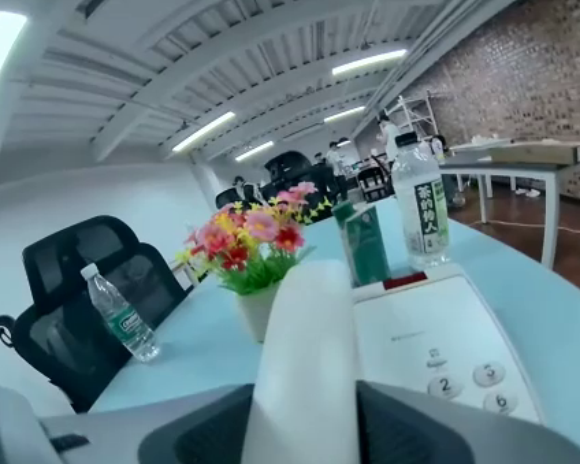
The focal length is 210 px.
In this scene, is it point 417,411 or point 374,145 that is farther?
point 374,145

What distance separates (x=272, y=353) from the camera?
0.283 feet

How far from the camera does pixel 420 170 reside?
9.39 inches

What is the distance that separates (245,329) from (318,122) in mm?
5268

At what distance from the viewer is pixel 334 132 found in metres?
4.819

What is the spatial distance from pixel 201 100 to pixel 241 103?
715mm

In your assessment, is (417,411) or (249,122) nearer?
(417,411)

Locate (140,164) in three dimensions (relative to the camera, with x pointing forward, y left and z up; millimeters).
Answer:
(3270, 2585, 1261)

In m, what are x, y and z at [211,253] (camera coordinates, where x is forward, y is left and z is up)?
(0.217, 0.085, -0.022)

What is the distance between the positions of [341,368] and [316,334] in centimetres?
1.9

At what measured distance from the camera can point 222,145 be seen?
474.1 cm

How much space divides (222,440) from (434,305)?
0.157m

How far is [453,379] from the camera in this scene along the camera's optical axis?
79mm

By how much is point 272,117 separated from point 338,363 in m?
5.231

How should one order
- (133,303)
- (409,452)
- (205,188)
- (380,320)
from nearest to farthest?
1. (409,452)
2. (380,320)
3. (133,303)
4. (205,188)

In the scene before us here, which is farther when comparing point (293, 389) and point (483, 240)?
point (483, 240)

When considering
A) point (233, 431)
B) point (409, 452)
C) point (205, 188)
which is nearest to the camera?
point (409, 452)

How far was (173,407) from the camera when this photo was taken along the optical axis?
0.172ft

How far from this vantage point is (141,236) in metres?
2.810

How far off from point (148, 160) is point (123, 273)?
12.758 ft

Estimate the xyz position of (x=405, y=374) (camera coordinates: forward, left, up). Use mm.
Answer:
(97, -72, -85)

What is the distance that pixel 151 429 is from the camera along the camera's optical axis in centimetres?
3.9

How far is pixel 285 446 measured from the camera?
52 millimetres
